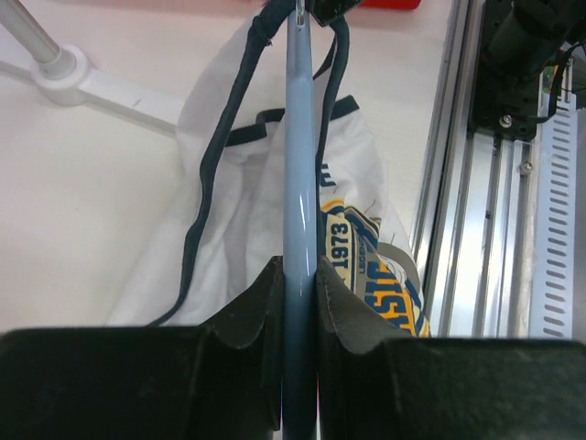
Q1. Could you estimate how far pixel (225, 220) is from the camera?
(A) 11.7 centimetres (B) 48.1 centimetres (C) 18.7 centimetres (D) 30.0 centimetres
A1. (D) 30.0 centimetres

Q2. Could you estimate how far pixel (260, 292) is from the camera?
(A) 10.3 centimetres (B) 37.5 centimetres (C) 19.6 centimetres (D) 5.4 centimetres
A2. (A) 10.3 centimetres

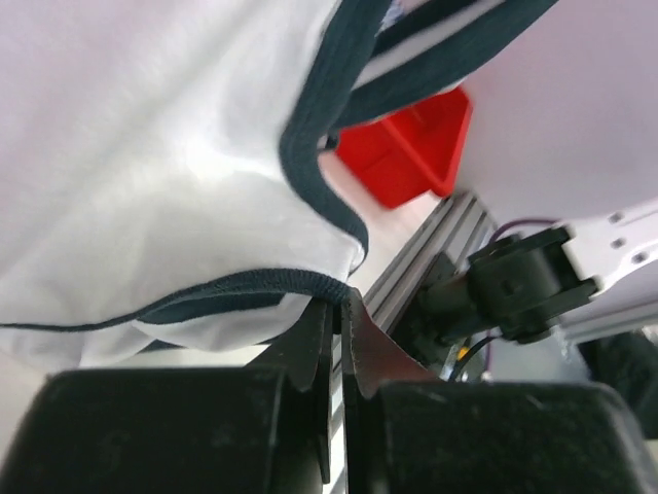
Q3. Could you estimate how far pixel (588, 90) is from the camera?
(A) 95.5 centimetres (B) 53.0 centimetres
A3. (B) 53.0 centimetres

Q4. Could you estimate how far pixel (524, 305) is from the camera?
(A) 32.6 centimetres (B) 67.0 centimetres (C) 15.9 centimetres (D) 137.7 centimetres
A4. (A) 32.6 centimetres

